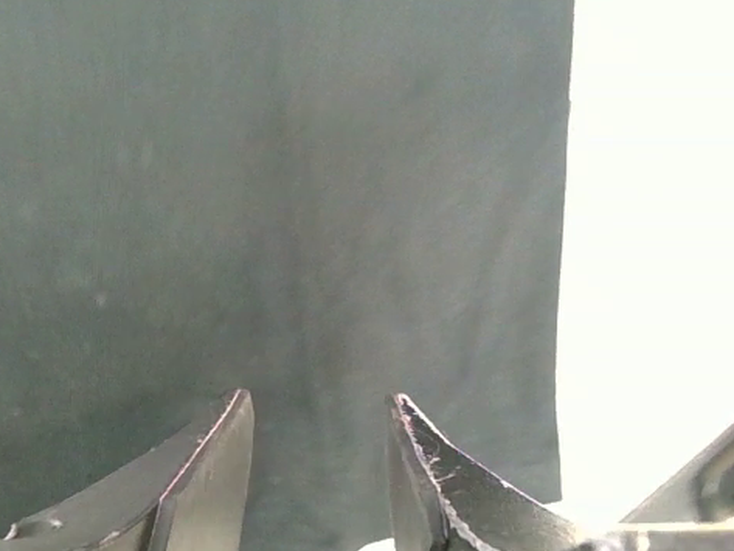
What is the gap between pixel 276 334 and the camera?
0.664 feet

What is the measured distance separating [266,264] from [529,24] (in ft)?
0.480

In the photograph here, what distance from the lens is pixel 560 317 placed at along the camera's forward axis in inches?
10.95

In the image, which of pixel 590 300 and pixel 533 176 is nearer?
pixel 533 176

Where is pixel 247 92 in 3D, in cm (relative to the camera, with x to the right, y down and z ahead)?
(-3.7, -5.7, 18.9)

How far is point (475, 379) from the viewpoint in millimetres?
254

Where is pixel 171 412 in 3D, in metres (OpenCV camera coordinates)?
(-0.061, 0.043, 0.186)

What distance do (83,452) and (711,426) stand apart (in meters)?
0.348

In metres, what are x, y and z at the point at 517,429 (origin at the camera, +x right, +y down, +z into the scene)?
(0.068, 0.069, 0.272)

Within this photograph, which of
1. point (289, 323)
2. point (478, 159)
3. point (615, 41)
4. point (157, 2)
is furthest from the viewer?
point (615, 41)

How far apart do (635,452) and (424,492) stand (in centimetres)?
28.1

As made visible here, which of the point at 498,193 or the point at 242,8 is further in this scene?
the point at 498,193

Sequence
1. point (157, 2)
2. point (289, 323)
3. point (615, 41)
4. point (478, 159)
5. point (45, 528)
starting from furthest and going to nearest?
point (615, 41)
point (478, 159)
point (289, 323)
point (157, 2)
point (45, 528)

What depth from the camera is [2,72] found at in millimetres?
154

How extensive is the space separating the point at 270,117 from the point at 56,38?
0.063 meters

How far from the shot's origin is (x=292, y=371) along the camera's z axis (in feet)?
0.677

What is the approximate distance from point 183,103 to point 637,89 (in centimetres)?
21.2

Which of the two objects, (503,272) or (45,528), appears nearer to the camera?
(45,528)

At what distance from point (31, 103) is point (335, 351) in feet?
0.395

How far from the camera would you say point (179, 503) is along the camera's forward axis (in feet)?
0.262

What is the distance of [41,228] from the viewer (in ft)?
0.532

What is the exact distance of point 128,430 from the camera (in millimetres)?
179

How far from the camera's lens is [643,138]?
293 millimetres
